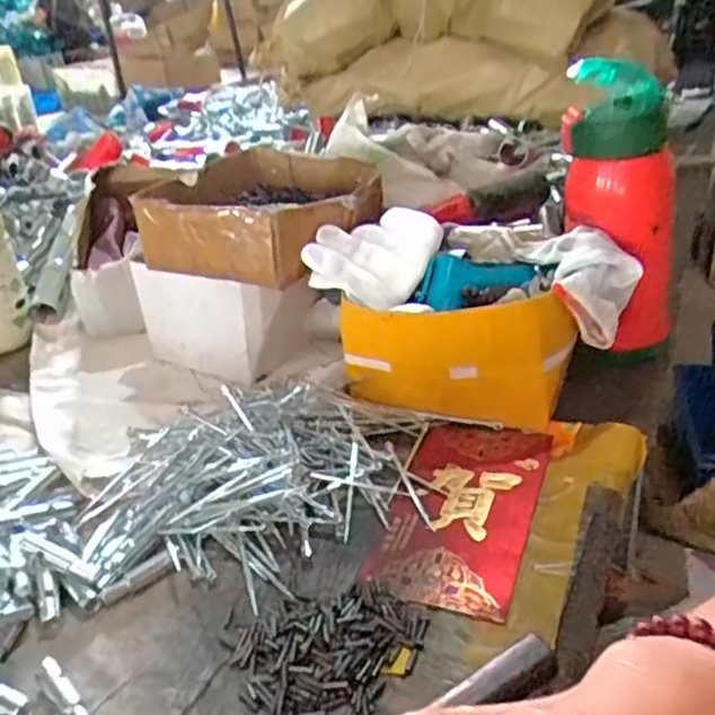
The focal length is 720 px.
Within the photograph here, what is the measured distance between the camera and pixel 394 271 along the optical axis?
20.58 inches

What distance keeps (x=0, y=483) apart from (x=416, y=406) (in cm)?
29.9

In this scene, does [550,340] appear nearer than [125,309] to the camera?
Yes

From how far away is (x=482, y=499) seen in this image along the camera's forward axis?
44.8 cm

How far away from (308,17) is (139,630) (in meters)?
1.059

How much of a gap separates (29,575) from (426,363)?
28.1 centimetres

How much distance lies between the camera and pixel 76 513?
0.476 m

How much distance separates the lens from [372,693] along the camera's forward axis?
336 millimetres

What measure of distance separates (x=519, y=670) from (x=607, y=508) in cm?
14.9

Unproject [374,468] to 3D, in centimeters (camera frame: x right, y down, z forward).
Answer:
(1.2, 7.4, 47.7)

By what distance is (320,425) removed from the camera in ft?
1.676

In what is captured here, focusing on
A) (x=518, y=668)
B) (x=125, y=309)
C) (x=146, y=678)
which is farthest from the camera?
(x=125, y=309)

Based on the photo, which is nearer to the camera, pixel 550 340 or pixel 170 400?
pixel 550 340

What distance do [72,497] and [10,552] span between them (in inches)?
2.68

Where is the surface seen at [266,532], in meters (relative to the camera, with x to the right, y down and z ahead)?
(-0.057, 0.110, 0.447)

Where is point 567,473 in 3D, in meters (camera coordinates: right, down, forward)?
(0.136, 0.074, 0.461)

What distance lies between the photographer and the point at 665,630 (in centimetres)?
25.8

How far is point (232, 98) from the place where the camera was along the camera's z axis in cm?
163.6

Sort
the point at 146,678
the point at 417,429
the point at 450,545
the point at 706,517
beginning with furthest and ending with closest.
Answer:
the point at 706,517
the point at 417,429
the point at 450,545
the point at 146,678

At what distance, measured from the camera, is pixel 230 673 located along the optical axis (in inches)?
14.04

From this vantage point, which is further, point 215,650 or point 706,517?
point 706,517

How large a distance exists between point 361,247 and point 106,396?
25.2 cm

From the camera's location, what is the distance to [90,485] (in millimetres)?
487
